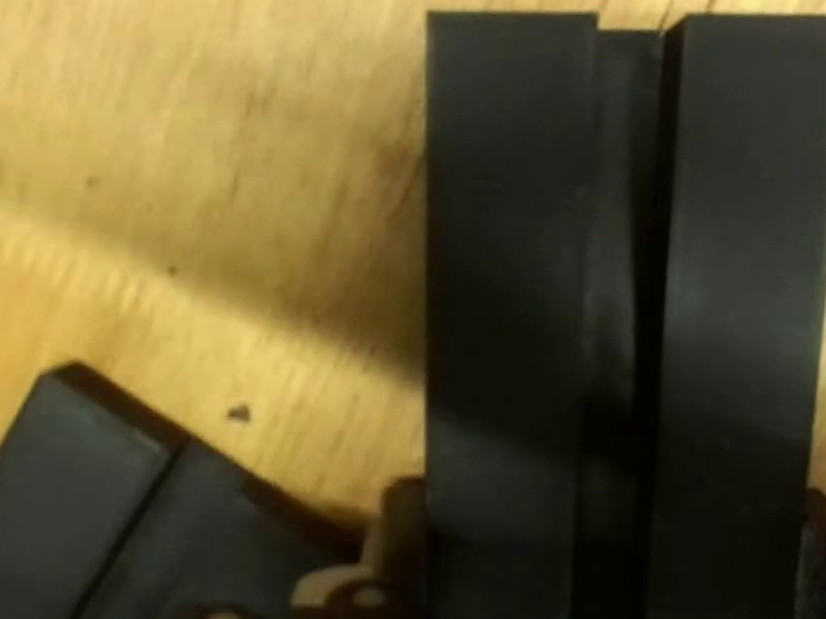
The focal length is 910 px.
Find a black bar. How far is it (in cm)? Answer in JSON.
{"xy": [754, 68], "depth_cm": 13.5}
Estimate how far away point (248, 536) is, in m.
0.165
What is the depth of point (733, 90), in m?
0.136
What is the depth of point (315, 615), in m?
0.124
